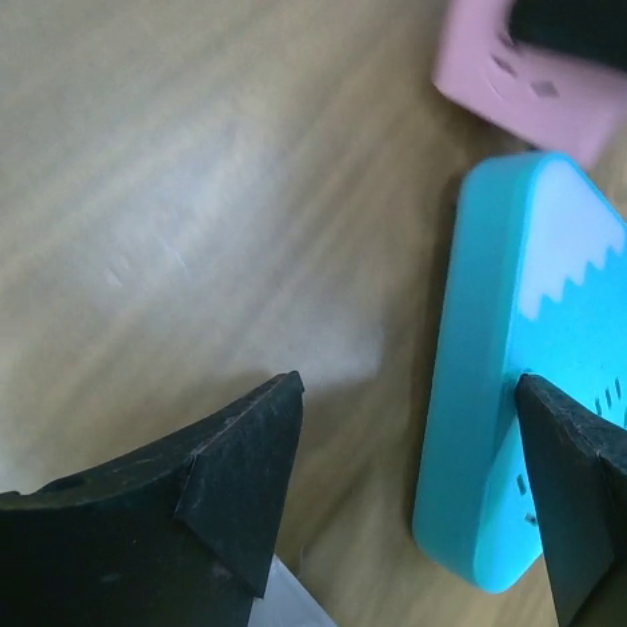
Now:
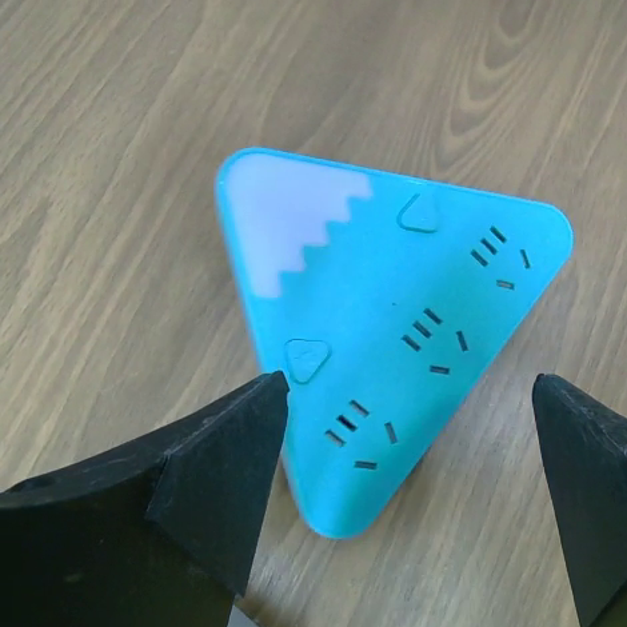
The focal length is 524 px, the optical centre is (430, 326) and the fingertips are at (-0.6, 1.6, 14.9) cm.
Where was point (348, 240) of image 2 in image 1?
[594, 288]
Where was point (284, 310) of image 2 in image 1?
[533, 335]
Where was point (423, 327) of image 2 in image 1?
[609, 395]
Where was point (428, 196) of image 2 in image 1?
out of view
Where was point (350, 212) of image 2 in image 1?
[605, 262]
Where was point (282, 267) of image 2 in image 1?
[546, 291]
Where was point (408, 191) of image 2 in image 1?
out of view
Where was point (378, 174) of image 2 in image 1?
out of view
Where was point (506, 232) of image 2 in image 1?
out of view
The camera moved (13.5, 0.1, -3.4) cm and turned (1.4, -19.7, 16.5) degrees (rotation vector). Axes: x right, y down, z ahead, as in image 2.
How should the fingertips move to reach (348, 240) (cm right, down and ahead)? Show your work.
Same point in image 1: (594, 288)
Lens distortion: small
Without the rotation = (594, 288) rotated by (-1.4, 19.7, -16.5) degrees = (801, 212)
Parallax in x = 801 − 348 = 453 px
Pixels from centre = 801 − 430 = 371 px
Depth = (focal length × move right − pixels from centre × move ahead) / parallax = (524 × 13.5 − 371 × (-3.4)) / 453 = (7074 − (-1261.4)) / 453 = 8335.4 / 453 = 18.4 cm
Right of the camera = (x − centre x) × depth / focal length = (348 − 430) × 18.4 / 524 = -2.9 cm
Down from the camera = (y − centre y) × depth / focal length = (240 − 326) × 18.4 / 524 = -3.0 cm
Offset = (right, down, depth) − fingertips = (-2.9, -3.0, 18.4) − (-0.6, 1.6, 14.9) = (-2.3, -4.6, 3.5) cm
Between the fingers? no
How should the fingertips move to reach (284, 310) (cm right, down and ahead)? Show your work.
Same point in image 1: (533, 335)
Lens distortion: small
Without the rotation = (533, 335) rotated by (-1.4, 19.7, -16.5) degrees = (740, 288)
Parallax in x = 740 − 284 = 456 px
Pixels from centre = 740 − 430 = 310 px
Depth = (focal length × move right − pixels from centre × move ahead) / parallax = (524 × 13.5 − 310 × (-3.4)) / 456 = (7074 − (-1054)) / 456 = 8128 / 456 = 17.8 cm
Right of the camera = (x − centre x) × depth / focal length = (284 − 430) × 17.8 / 524 = -5.0 cm
Down from the camera = (y − centre y) × depth / focal length = (310 − 326) × 17.8 / 524 = -0.5 cm
Offset = (right, down, depth) − fingertips = (-5.0, -0.5, 17.8) − (-0.6, 1.6, 14.9) = (-4.4, -2.1, 2.9) cm
Between the fingers? no
